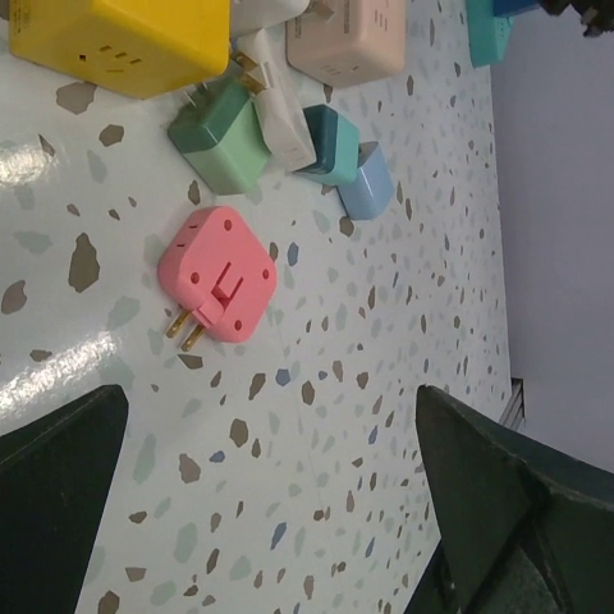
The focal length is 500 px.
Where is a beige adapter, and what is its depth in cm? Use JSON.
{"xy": [347, 32], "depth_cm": 28.5}
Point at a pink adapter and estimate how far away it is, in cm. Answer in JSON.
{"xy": [218, 274], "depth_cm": 25.6}
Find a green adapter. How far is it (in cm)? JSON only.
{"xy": [219, 143], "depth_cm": 23.8}
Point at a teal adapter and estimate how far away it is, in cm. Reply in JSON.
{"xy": [329, 143], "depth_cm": 31.2}
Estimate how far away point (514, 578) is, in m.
0.084
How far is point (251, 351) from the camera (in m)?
0.305
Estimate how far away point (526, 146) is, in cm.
68.2
